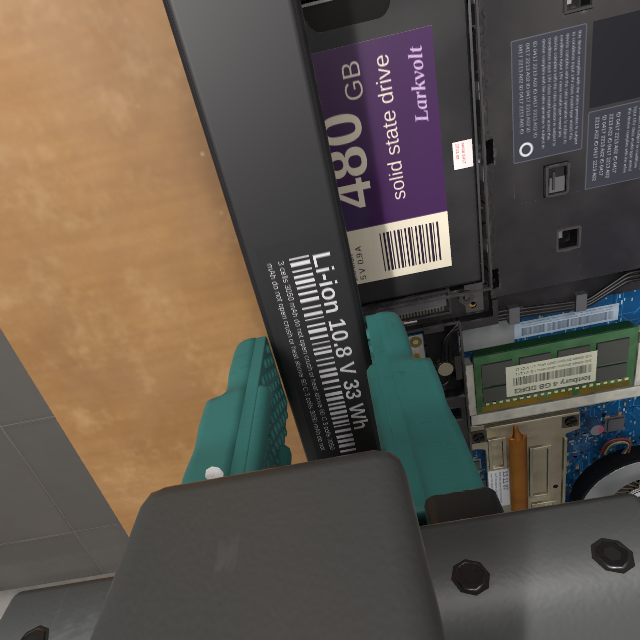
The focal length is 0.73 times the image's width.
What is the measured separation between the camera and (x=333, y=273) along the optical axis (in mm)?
139

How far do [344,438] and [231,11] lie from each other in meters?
0.131

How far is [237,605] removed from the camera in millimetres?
42

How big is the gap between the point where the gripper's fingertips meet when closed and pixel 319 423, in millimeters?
24

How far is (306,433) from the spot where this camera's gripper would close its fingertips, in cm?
2.9

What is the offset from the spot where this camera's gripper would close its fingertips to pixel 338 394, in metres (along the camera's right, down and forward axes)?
(0.005, 0.011, 0.002)

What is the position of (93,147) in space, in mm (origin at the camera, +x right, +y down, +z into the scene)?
(-86, -65, 181)

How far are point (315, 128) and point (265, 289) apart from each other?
47mm

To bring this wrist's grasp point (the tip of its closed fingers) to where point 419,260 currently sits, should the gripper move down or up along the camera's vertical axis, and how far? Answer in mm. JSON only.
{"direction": "up", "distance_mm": 36}

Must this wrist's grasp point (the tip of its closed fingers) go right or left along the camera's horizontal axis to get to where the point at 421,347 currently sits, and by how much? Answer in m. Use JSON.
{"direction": "right", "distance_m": 0.041}

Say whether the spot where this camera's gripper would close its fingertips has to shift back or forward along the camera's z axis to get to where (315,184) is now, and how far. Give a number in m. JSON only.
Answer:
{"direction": "back", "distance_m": 0.031}

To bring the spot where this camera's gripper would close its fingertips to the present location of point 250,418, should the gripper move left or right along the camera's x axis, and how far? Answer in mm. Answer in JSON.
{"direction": "left", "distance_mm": 18}

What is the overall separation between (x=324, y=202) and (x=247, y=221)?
22 mm

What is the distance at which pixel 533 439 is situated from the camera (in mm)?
224

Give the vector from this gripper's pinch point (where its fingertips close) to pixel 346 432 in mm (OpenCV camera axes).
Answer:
(8, 26, 10)

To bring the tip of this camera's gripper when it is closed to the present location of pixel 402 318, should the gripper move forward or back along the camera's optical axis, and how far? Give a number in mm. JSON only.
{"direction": "forward", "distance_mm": 33}

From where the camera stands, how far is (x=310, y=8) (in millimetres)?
140

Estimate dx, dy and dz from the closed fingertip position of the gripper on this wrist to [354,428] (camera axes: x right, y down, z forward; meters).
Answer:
(0.011, 0.025, 0.009)

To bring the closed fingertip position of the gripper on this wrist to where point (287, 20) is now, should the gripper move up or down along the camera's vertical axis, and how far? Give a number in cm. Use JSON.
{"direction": "up", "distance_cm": 8.2}

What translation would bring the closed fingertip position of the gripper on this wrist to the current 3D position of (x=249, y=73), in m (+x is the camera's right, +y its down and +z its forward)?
(-0.018, -0.073, -0.043)
